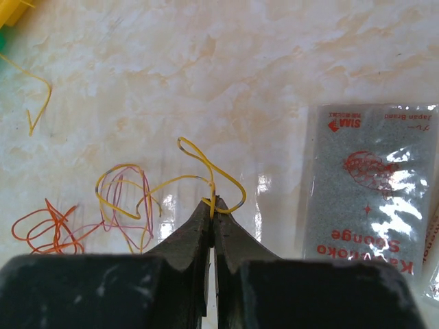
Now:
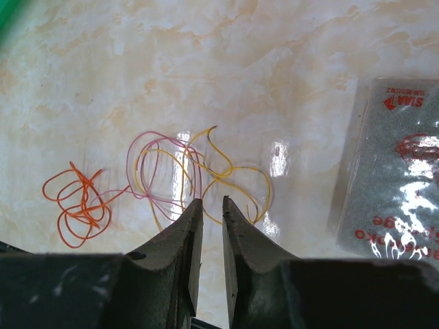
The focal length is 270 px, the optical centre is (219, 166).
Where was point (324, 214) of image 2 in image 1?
[290, 234]
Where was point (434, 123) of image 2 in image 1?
[373, 140]
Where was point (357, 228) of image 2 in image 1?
[319, 244]
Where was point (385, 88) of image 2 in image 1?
[328, 113]
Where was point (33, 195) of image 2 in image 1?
[4, 239]
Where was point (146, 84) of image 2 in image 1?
[118, 122]
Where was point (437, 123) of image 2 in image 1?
[375, 140]
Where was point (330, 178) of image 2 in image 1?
[292, 199]
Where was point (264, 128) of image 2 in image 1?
[229, 156]
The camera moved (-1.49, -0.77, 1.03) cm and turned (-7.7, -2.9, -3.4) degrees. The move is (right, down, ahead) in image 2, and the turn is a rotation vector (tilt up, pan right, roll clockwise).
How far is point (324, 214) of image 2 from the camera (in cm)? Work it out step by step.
Same point in image 1: (290, 234)
Lens distortion: small
With the camera's turn undone = (290, 234) rotated by (7.7, 2.9, 3.4) degrees = (300, 202)
Shift in x = 300 - 324 = -24 px
Pixels from centre = 300 - 219 = 81 px
Depth = (focal length * move right - pixels from centre * move ahead) / shift = (270 * (-1.49) - 81 * 1.03) / (-24) = (-402.3 - 83.43) / (-24) = -485.73 / (-24) = 20.2 cm
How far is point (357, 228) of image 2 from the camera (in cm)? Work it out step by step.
Same point in image 1: (319, 244)
Lens distortion: small
With the camera's turn undone = (319, 244) rotated by (7.7, 2.9, 3.4) degrees = (328, 213)
Shift in x = 328 - 357 = -29 px
Pixels from centre = 328 - 219 = 109 px
Depth = (focal length * move right - pixels from centre * move ahead) / shift = (270 * (-1.49) - 109 * 1.03) / (-29) = (-402.3 - 112.27) / (-29) = -514.57 / (-29) = 17.7 cm
